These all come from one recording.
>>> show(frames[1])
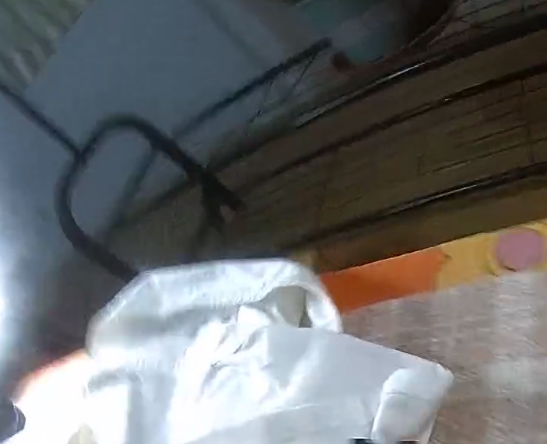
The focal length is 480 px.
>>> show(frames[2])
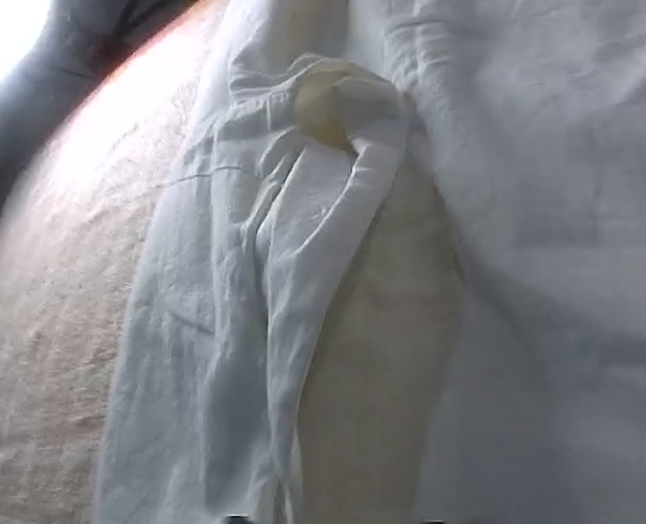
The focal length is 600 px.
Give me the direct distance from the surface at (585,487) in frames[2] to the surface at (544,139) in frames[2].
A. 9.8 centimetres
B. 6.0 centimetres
A. 9.8 centimetres
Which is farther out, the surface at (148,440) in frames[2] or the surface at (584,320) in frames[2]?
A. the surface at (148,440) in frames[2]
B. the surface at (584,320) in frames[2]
A. the surface at (148,440) in frames[2]
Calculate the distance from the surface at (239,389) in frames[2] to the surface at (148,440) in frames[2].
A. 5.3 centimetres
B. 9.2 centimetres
A. 5.3 centimetres
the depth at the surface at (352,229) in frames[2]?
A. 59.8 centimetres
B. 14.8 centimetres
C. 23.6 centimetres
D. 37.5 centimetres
B. 14.8 centimetres
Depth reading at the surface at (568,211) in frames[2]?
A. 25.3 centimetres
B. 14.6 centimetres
B. 14.6 centimetres
